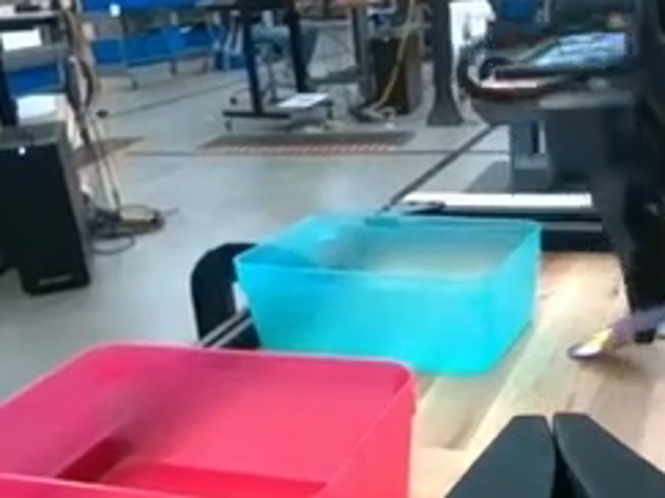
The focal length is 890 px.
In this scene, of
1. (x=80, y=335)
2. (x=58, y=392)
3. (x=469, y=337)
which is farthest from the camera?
(x=80, y=335)

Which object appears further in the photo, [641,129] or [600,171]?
[600,171]

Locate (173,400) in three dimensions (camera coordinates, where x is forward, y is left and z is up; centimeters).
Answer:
(49.4, 8.4, -8.3)

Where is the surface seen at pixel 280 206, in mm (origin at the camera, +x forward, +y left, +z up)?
(4121, 219, 187)

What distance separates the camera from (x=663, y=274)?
0.431 metres

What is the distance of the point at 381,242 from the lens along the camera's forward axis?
69.2 centimetres

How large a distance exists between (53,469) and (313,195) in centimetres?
380.0

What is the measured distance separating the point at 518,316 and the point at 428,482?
181mm

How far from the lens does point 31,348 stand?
3.045 meters

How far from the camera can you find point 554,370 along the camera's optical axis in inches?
21.04

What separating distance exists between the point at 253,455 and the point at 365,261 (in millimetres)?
248

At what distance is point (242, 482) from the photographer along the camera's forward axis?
0.467 metres

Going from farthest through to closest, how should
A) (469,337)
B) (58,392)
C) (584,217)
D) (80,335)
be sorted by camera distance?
(80,335) > (584,217) > (469,337) > (58,392)

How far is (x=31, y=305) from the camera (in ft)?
11.403

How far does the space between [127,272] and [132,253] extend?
0.817 ft

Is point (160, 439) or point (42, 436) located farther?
point (160, 439)

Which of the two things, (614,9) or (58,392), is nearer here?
(614,9)

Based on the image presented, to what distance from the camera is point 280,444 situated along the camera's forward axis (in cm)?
47.3

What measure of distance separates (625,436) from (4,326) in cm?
311.5

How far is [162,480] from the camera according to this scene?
0.479 meters

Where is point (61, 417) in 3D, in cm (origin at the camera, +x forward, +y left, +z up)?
(45.5, 13.0, -8.3)

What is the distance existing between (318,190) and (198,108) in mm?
1784

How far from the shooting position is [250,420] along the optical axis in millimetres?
479
